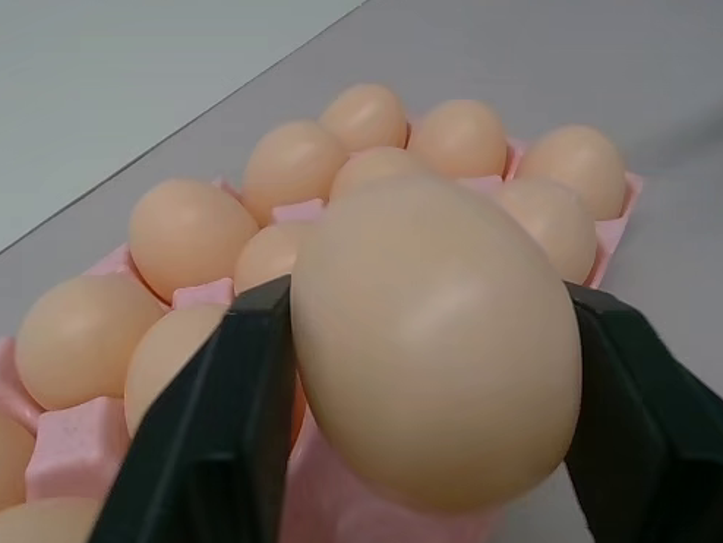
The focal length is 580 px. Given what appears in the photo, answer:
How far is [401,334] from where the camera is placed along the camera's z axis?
0.237 feet

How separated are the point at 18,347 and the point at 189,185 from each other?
68 millimetres

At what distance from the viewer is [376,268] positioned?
0.078 meters

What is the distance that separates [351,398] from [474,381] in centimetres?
1.6

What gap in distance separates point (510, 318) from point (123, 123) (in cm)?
29.9

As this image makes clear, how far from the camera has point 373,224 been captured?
0.269 feet

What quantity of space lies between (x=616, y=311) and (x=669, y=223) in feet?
0.556

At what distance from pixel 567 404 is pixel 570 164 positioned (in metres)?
0.135

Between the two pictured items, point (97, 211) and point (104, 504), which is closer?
point (104, 504)

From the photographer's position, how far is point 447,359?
0.230ft

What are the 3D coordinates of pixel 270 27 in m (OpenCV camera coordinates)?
(-0.069, -0.186, 0.434)

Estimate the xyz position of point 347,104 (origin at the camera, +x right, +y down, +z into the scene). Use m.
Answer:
(-0.006, -0.067, 0.232)

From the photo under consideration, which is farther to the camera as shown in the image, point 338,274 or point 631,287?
point 631,287

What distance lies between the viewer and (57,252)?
0.228m

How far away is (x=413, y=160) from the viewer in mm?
186

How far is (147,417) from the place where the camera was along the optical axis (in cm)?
6.9

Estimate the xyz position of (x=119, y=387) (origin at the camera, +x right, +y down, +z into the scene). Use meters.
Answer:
(-0.057, 0.027, 0.135)

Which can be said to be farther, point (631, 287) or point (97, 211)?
point (97, 211)

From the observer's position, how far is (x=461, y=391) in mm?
69

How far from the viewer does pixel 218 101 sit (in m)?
0.334

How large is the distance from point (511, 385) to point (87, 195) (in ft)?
0.793

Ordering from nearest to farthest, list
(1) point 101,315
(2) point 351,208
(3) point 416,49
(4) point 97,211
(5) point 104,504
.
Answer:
(5) point 104,504 → (2) point 351,208 → (1) point 101,315 → (4) point 97,211 → (3) point 416,49

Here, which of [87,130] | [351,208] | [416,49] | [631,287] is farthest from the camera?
[416,49]
